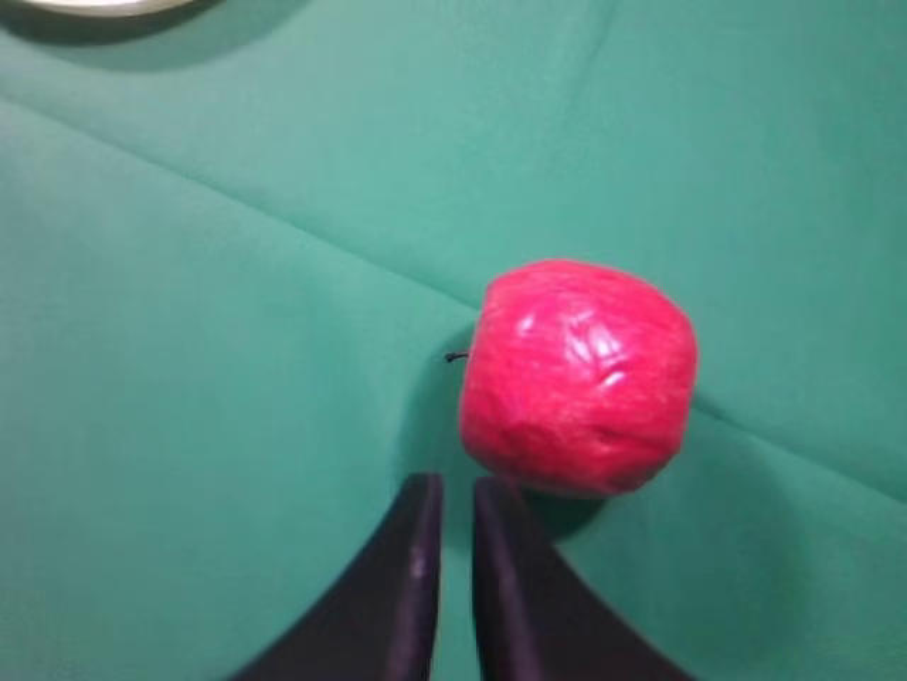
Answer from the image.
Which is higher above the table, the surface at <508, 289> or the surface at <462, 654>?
the surface at <508, 289>
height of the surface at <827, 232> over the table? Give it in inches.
approx. 0.0 in
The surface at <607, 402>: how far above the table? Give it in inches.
approx. 3.0 in
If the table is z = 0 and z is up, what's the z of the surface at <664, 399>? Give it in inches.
approx. 2.8 in
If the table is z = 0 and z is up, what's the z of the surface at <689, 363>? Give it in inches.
approx. 2.6 in
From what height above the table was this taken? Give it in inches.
approx. 10.6 in
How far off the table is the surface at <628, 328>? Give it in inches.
approx. 2.9 in
